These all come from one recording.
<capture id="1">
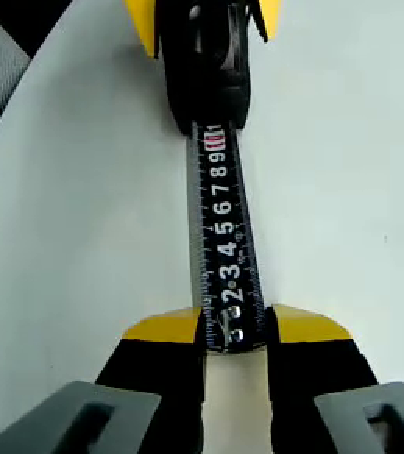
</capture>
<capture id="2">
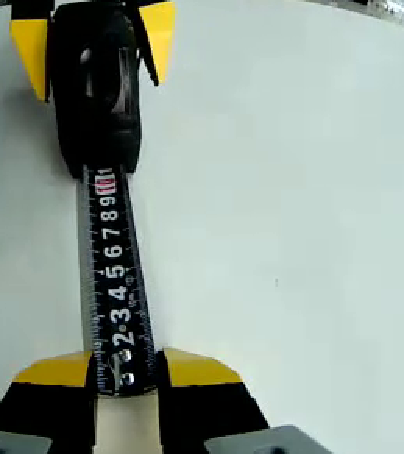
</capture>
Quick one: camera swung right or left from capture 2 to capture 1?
left

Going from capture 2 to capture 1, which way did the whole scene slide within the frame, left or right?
right

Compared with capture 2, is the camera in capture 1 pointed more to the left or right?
left

